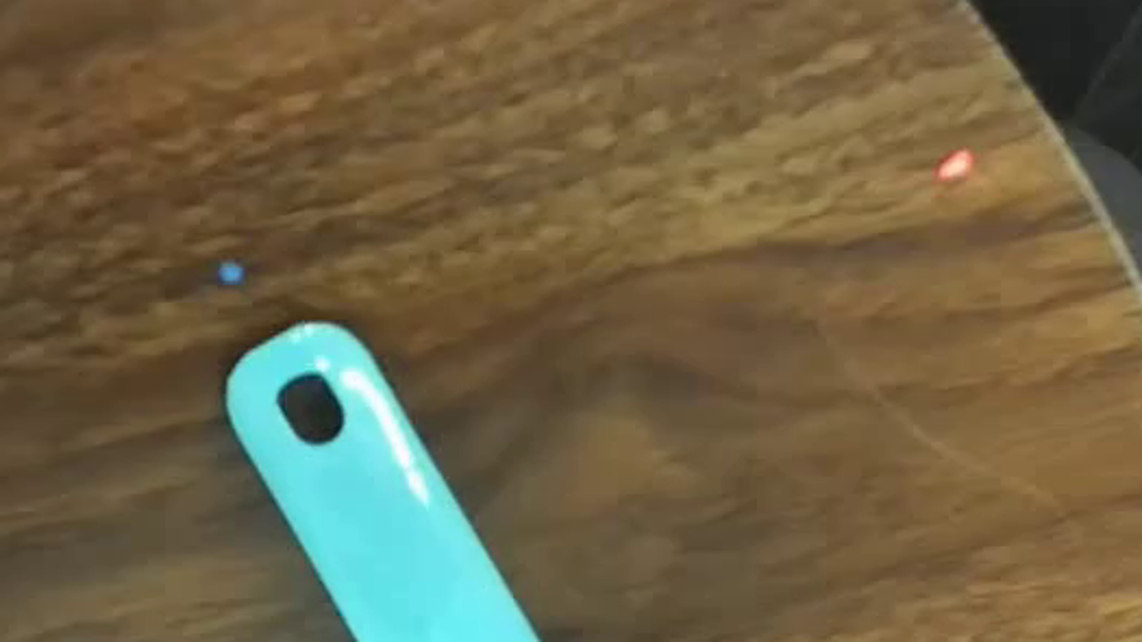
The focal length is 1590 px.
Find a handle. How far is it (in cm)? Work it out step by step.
Position in the image: (362, 492)
Endpoints: (353, 633), (486, 555)
Span in the image = √((486 − 353)² + (633 − 555)²) = 154 px
Actual span ≈ 2.3 cm
Depth = focal length × actual span / span in the image = 1590 × 2.3 / 154 = 23.7 cm
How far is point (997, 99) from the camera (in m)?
0.245
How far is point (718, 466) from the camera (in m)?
0.256
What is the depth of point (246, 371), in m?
0.232
